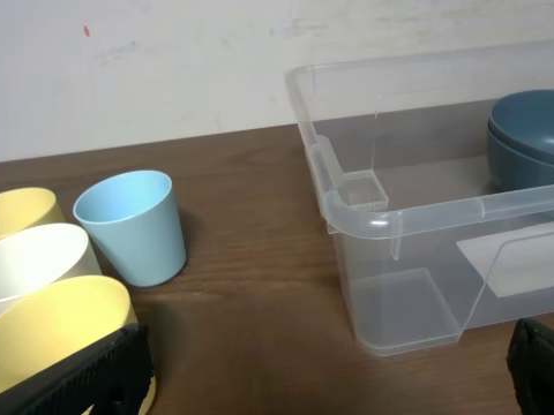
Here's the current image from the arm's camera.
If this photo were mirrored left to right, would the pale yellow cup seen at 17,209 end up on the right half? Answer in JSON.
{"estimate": "yes"}
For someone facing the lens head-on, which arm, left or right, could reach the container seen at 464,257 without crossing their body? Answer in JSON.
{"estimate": "left"}
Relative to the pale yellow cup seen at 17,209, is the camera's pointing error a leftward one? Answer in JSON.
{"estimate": "no"}
